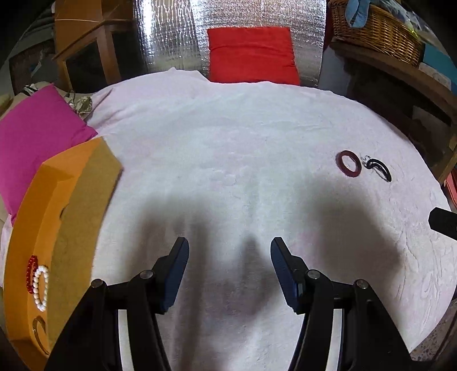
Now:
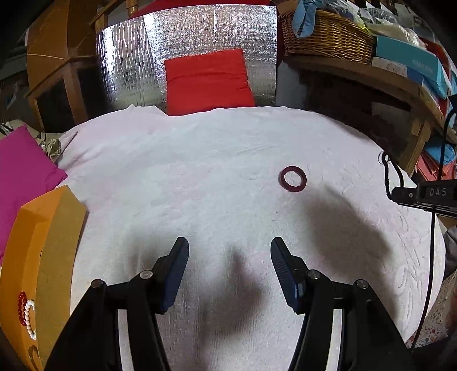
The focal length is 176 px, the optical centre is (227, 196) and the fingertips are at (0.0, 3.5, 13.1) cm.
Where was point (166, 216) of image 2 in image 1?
[218, 181]
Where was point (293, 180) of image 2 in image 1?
[349, 165]
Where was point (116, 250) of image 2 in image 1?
[152, 215]
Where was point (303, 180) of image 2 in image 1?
[357, 167]
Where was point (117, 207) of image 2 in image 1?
[157, 167]
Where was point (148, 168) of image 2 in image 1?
[193, 130]
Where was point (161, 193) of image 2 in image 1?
[211, 157]
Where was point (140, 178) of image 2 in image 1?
[184, 139]
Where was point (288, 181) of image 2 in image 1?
[346, 165]
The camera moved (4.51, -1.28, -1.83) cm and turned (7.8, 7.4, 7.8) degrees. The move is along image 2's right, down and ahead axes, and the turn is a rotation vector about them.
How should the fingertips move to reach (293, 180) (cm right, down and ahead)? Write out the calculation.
In image 1: (349, 165)
Lens distortion: too large to triangulate
Depth: about 26.7 cm
Right of the camera: about 10.5 cm
Down from the camera: about -2.6 cm
Offset = (right, down, depth) - fingertips = (10.5, -2.6, 26.7) - (0.0, 3.5, 13.1) = (10.5, -6.1, 13.6) cm
Between the fingers? no
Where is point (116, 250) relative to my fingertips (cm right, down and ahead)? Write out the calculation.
In image 1: (152, 215)
Lens distortion: too large to triangulate
Depth: about 19.1 cm
Right of the camera: about -14.7 cm
Down from the camera: about 7.1 cm
Offset = (right, down, depth) - fingertips = (-14.7, 7.1, 19.1) - (0.0, 3.5, 13.1) = (-14.7, 3.6, 6.0) cm
Between the fingers? no
